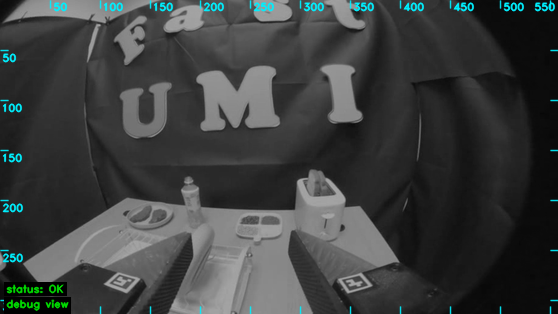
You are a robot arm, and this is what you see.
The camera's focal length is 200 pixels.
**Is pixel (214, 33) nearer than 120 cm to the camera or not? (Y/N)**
Y

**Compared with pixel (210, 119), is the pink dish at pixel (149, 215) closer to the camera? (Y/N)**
Y

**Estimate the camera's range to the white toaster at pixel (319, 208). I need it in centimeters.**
The white toaster at pixel (319, 208) sits 51.8 cm from the camera.

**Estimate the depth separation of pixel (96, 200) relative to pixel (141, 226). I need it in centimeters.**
The depth of pixel (96, 200) exceeds that of pixel (141, 226) by 20.3 cm.

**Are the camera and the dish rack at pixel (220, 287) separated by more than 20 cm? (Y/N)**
Y

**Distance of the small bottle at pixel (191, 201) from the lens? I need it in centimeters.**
From the look of it, the small bottle at pixel (191, 201) is 59.2 cm from the camera.

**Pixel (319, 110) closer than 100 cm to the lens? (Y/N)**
Y

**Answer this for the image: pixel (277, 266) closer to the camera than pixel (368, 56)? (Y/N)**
Y

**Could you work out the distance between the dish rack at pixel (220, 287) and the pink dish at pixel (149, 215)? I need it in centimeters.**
The direct distance between the dish rack at pixel (220, 287) and the pink dish at pixel (149, 215) works out to 48.8 cm.

